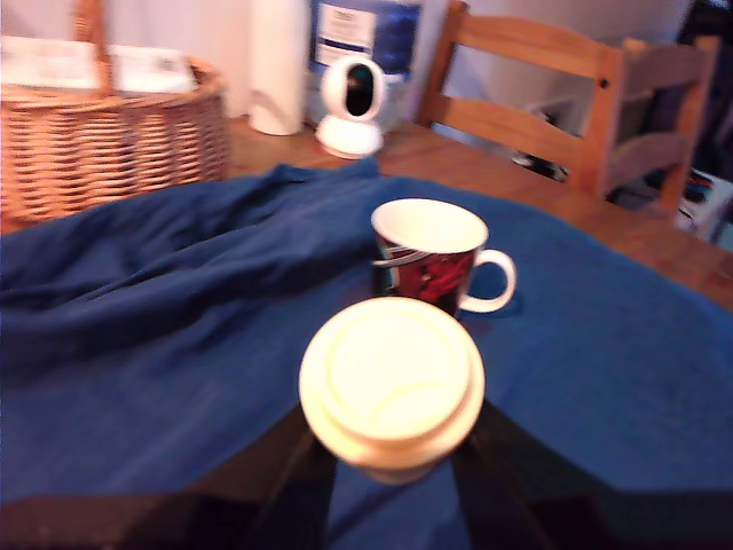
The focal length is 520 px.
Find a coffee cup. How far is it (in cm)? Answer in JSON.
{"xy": [393, 369], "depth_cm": 9.5}
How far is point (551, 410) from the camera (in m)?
0.329
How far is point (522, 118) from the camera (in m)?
0.847
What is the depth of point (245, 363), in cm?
33.0
